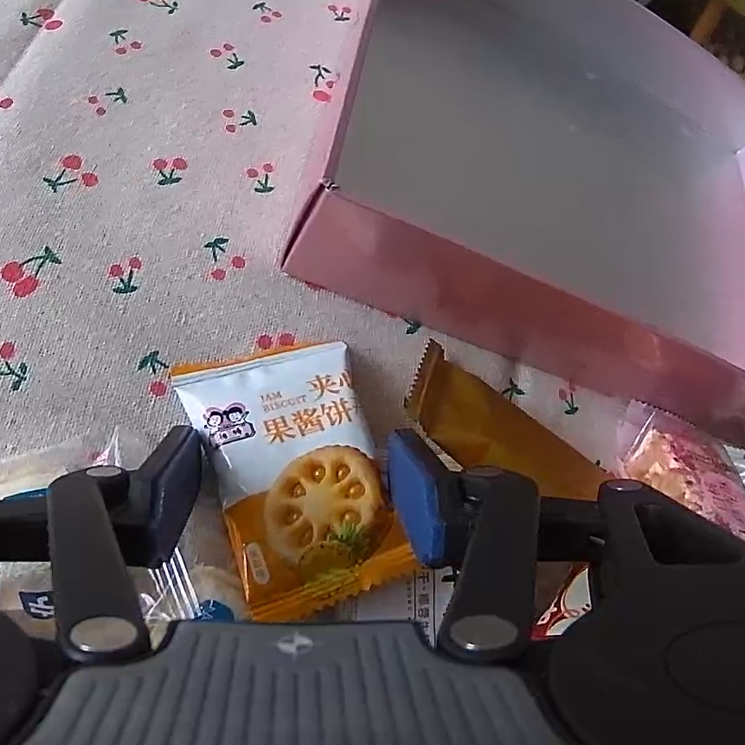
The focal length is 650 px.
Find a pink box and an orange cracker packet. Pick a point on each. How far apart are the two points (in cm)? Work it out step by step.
Pink box: pixel (536, 174), depth: about 24.5 cm
Orange cracker packet: pixel (314, 529), depth: about 14.0 cm
Gap across the image: about 13.9 cm
Depth gap = 24.5 - 14.0 = 10.5 cm
Total distance = sqrt(gap across the image^2 + depth gap^2) = sqrt(13.9^2 + 10.5^2) = 17.4 cm
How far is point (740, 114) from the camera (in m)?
0.288
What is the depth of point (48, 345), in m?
0.165
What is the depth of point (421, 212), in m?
0.217
